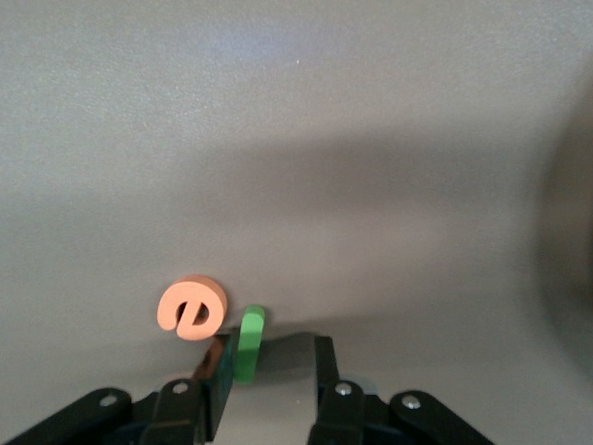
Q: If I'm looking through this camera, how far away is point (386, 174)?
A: It's roughly 0.147m from the lens.
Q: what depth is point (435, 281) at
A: Around 0.156m.
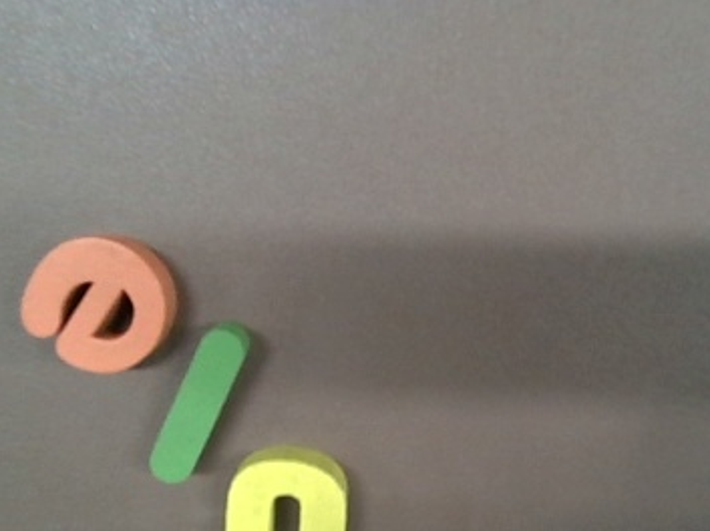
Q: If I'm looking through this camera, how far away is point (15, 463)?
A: It's roughly 0.158m from the lens.
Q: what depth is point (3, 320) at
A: Around 0.154m.
